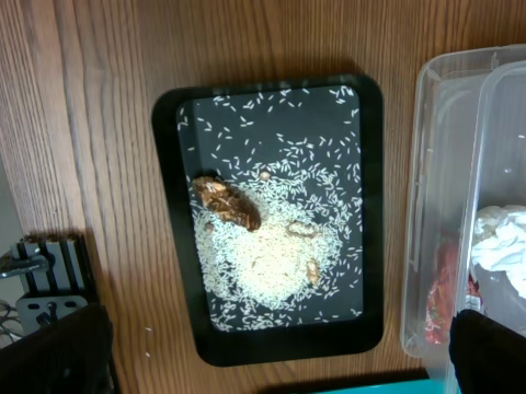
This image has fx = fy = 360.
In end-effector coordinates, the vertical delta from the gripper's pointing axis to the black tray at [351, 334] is 238 millimetres down.
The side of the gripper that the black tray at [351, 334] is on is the right.
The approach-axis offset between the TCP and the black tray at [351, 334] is 217 millimetres.
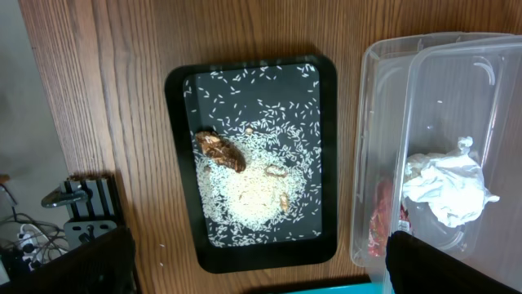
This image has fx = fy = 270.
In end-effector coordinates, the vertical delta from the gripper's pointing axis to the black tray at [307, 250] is 238 millimetres down.
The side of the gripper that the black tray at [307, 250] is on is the right.
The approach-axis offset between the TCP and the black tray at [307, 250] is 216 millimetres.
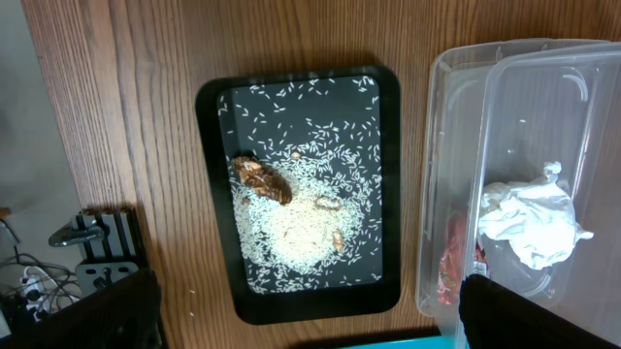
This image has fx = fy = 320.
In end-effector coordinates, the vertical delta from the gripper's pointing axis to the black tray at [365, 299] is 241 millimetres down.
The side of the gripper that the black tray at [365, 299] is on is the right.
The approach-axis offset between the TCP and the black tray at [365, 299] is 215 millimetres.
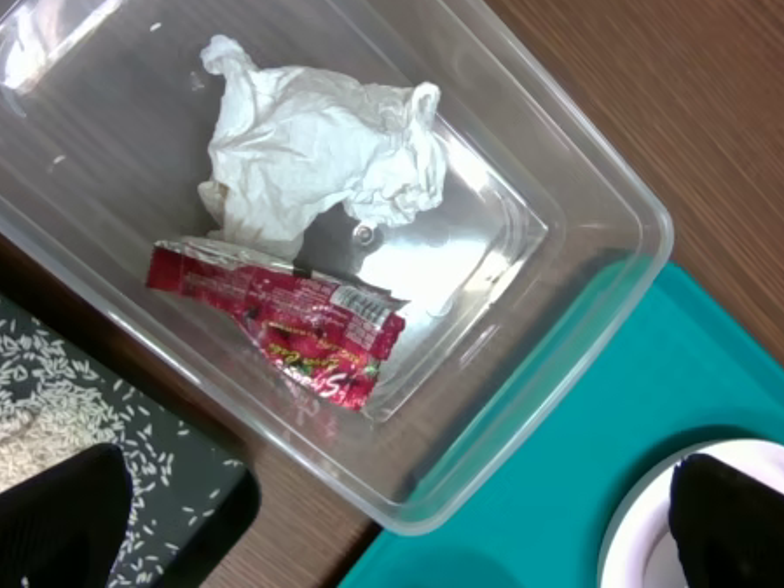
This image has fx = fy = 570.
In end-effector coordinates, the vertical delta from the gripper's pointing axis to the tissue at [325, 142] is 15 millimetres up.
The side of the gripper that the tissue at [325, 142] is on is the left.
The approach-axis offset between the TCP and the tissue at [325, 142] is 181 millimetres.
